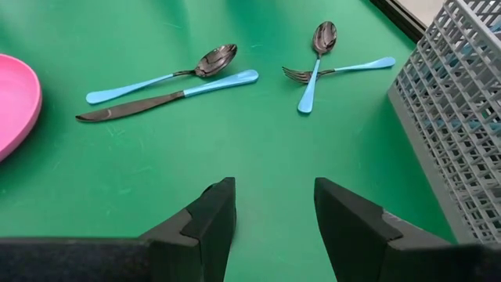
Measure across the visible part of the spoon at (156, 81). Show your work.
Actual size: about 18.9 cm
Edge pixels: (94, 104), (236, 53)
Size in pixels = sqrt((236 - 94)^2 + (104 - 53)^2) = 151 px
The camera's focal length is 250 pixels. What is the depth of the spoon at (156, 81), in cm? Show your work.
Distance from the camera = focal length * actual size / size in pixels = 250 * 18.9 / 151 = 31.3 cm
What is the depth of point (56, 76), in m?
0.337
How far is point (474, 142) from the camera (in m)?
0.212
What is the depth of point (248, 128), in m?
0.301
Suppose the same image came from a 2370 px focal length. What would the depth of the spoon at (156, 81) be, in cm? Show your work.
Distance from the camera = focal length * actual size / size in pixels = 2370 * 18.9 / 151 = 296.6 cm
